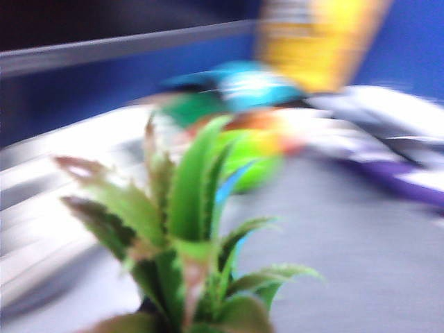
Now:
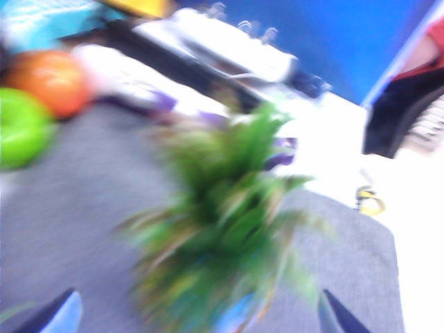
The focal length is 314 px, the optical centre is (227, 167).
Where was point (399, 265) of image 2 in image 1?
out of view
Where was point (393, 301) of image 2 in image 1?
out of view
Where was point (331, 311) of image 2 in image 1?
on the gripper
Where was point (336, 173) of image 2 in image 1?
out of view
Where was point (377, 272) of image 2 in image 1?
out of view
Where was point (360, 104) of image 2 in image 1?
out of view
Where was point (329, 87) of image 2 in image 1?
out of view
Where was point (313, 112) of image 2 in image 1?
out of view
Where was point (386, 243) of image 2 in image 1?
out of view
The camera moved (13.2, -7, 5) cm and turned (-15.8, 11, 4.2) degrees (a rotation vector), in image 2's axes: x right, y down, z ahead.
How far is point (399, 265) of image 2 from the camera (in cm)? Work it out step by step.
Match in image 1: out of view, so can't triangulate
Depth ≈ 39.0 cm
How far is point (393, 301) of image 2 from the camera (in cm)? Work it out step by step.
Match in image 1: out of view, so can't triangulate
Depth ≈ 35.5 cm
